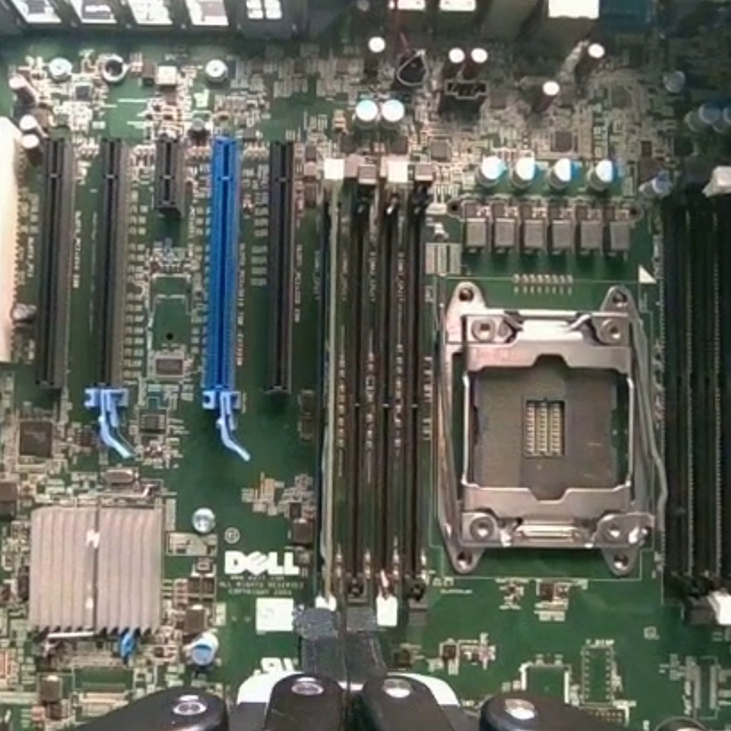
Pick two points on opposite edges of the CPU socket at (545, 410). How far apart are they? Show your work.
True size ~ 8.4 cm
Opposite edges: (545, 311), (545, 547)
Apparent size = 547 - 311 = 236 px
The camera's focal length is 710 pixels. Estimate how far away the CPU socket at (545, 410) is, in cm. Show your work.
Distance from the camera = focal length * true size / apparent size = 710 * 8.4 / 236 = 25.3 cm
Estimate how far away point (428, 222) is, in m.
0.259
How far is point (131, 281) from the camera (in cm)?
25.9
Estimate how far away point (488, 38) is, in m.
0.262
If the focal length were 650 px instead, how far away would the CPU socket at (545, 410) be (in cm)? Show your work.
Distance from the camera = focal length * true size / apparent size = 650 * 8.4 / 236 = 23.1 cm
